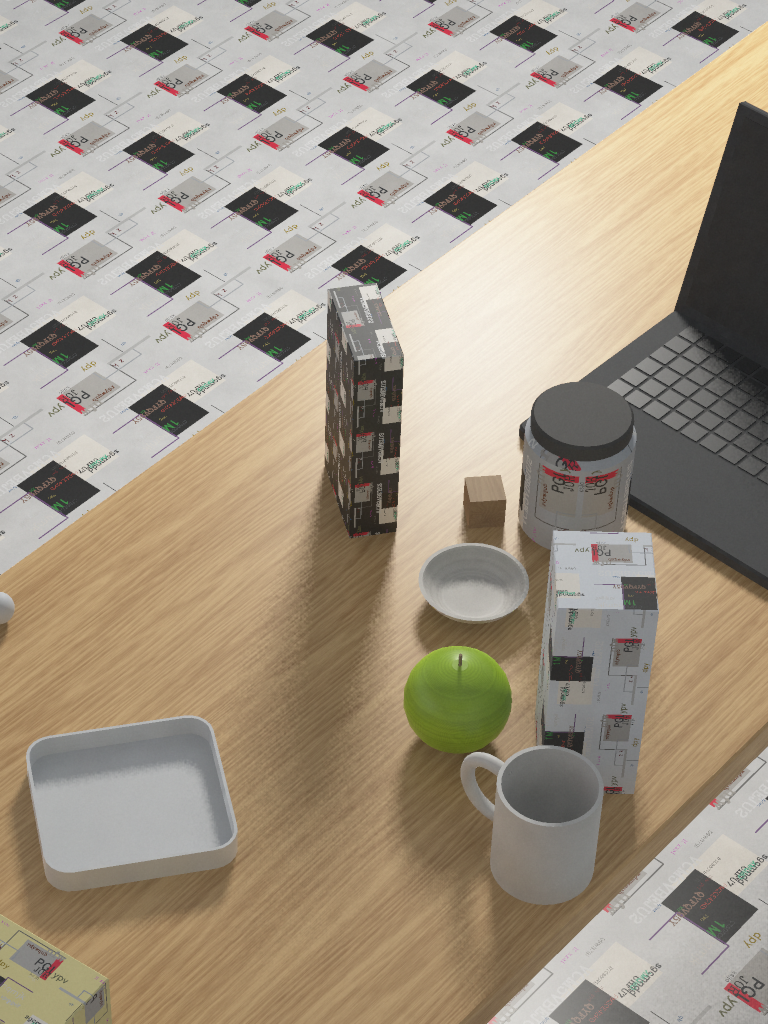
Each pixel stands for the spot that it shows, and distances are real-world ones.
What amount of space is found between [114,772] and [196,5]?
2.277m

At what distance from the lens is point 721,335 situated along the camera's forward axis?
2259 mm

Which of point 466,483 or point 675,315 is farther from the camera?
point 675,315

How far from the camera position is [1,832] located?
6.133ft

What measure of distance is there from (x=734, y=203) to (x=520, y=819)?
65.2cm

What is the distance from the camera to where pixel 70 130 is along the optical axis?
3.756 metres

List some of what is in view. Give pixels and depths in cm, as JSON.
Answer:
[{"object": "mug", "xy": [546, 797], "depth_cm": 186.5}, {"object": "jar", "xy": [576, 462], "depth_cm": 201.7}]

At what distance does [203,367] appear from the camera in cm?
340.1

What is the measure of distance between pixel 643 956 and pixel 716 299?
801 millimetres

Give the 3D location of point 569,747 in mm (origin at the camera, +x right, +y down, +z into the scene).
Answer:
(127, 161, 1876)

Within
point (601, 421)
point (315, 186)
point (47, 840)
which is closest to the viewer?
point (47, 840)

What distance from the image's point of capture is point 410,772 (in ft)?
6.296

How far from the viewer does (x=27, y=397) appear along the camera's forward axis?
10.993 ft

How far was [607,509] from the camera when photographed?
6.728 ft

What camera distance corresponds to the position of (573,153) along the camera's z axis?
12.303 ft

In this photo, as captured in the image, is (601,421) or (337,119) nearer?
(601,421)

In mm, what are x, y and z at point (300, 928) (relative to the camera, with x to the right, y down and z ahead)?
(-55, 276, 1817)

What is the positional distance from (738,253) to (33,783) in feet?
2.451
